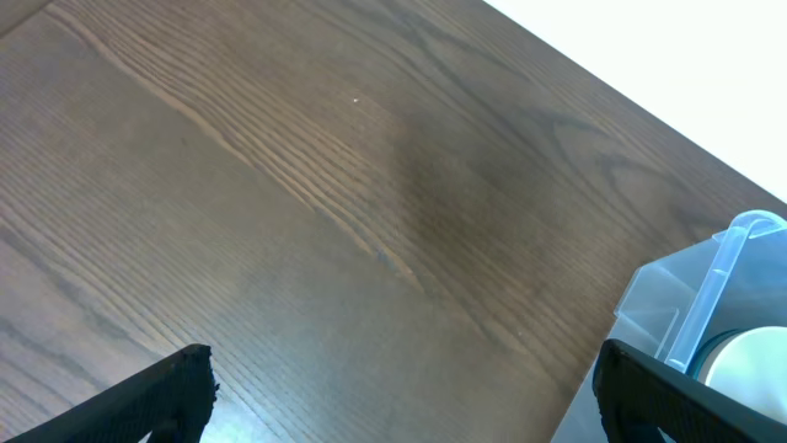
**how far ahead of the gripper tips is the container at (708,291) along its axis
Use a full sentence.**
Ignoring sideways offset, the container at (708,291) is ahead of the fingertips along the approach axis by 0.167 m.

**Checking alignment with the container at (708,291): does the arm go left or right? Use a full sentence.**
To bring the tool in line with the container at (708,291), nudge it right.

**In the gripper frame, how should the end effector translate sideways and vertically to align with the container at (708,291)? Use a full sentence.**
The alignment correction needed for the container at (708,291) in the gripper's own frame is 0.229 m to the right and 0.100 m down.

